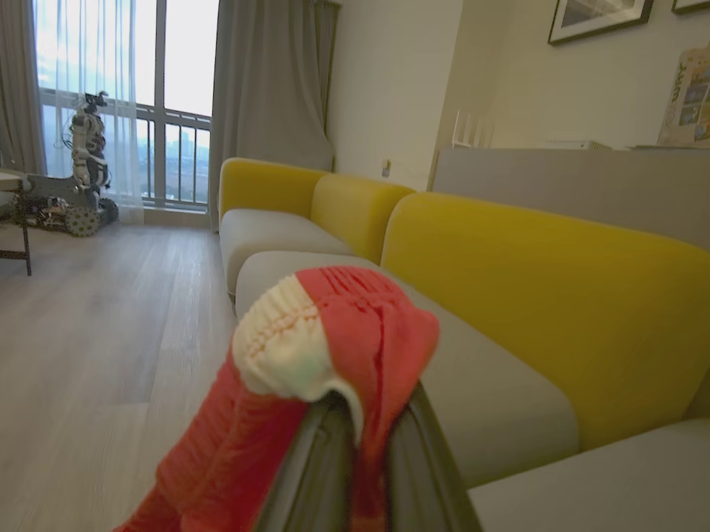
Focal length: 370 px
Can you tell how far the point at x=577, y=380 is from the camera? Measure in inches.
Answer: ~29.0 inches
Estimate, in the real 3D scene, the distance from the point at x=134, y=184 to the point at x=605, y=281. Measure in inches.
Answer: ~132.8 inches
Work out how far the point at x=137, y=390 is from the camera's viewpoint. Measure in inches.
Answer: ~43.0 inches
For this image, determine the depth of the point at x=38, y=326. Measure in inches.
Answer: ~53.4 inches
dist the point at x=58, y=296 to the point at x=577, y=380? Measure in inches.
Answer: ~77.2 inches
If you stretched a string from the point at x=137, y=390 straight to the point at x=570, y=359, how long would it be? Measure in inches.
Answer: ~45.5 inches
